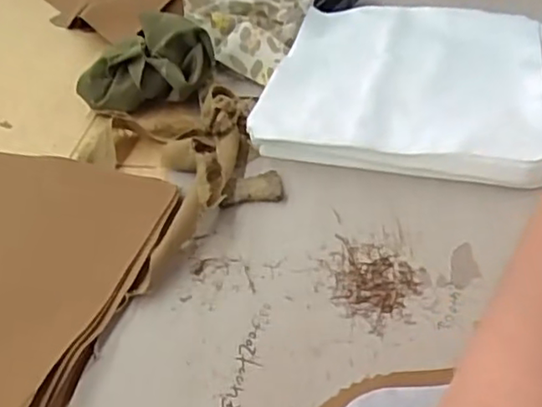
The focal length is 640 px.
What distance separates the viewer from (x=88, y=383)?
0.338m

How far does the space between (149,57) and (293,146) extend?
159 millimetres

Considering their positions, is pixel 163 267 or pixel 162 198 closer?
pixel 163 267

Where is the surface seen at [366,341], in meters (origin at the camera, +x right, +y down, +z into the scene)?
(0.053, 0.076, 0.355)

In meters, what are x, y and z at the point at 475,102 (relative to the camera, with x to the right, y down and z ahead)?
(0.156, -0.077, 0.485)

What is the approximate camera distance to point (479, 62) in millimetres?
533

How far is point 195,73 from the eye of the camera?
0.544 metres

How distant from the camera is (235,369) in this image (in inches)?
13.52

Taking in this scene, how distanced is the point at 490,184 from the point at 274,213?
152mm

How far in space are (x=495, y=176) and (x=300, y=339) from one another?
0.184 m

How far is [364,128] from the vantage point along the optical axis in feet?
1.512

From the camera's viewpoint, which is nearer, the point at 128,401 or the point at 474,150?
the point at 128,401

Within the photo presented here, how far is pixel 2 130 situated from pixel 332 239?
296 millimetres

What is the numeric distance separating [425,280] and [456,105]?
16.2 centimetres

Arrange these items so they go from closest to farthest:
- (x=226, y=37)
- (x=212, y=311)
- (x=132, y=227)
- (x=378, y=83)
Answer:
1. (x=212, y=311)
2. (x=132, y=227)
3. (x=378, y=83)
4. (x=226, y=37)

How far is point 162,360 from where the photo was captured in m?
0.350

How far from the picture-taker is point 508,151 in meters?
0.431

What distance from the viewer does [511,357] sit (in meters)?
0.216

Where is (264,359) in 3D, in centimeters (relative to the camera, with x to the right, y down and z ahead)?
(-0.3, 8.4, 34.8)

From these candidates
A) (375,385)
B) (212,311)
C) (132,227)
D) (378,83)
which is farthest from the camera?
(378,83)

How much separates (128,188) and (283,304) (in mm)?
154

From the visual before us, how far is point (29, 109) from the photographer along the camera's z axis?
21.60 inches

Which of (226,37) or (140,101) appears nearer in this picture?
(140,101)
